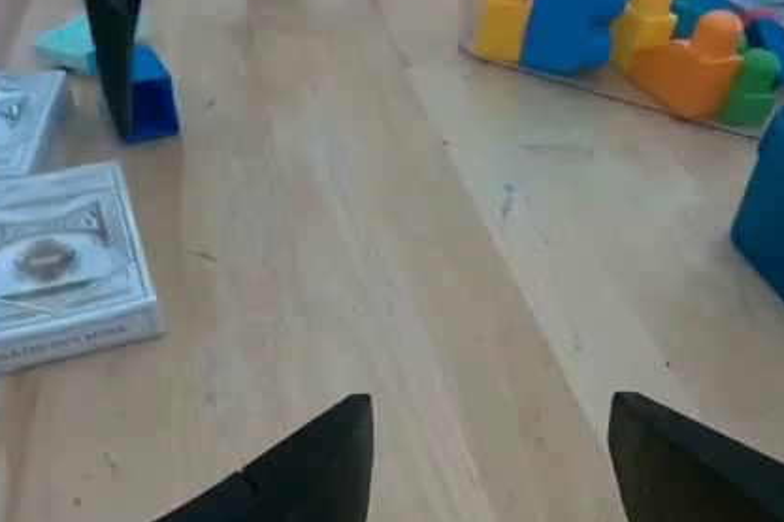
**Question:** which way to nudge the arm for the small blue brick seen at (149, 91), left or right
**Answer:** left

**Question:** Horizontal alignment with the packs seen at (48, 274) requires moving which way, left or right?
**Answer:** left

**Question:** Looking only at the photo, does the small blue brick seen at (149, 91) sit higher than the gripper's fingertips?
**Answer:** yes

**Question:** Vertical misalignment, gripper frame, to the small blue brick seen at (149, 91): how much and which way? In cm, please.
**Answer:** up by 5.3 cm

